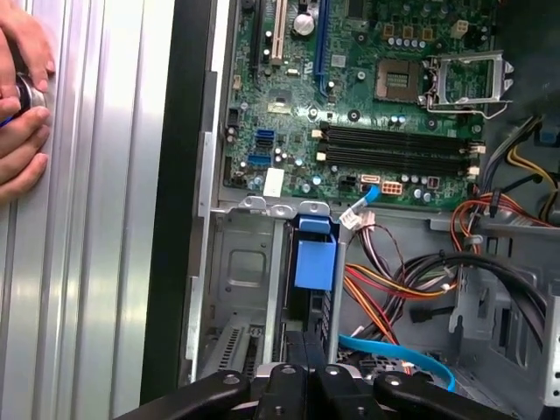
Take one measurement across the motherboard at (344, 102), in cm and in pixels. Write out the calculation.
Real span ≈ 24.2 cm
Edges: (228, 100), (485, 105)
Apparent span = √((485 - 228)² + (105 - 100)²) = 257 px
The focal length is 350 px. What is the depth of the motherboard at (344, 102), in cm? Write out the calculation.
Depth = focal length · real span / apparent span = 350 · 24.2 / 257 = 33.0 cm
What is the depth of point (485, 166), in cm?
33.5
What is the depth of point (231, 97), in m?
0.33
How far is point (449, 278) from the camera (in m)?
0.32
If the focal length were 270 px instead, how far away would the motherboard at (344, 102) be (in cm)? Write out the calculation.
Depth = focal length · real span / apparent span = 270 · 24.2 / 257 = 25.4 cm
